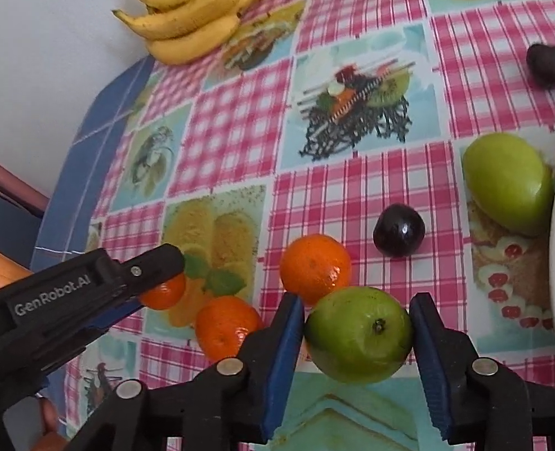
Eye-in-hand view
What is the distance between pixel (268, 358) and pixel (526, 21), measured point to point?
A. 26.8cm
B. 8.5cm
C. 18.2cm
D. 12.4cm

A

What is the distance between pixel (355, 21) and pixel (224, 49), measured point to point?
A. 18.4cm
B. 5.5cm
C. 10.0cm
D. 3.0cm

A

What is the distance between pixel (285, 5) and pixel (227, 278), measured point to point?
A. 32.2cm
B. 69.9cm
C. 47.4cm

A

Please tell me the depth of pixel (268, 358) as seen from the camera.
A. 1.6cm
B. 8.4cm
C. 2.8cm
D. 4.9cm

B

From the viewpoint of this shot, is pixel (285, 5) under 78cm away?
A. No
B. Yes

B

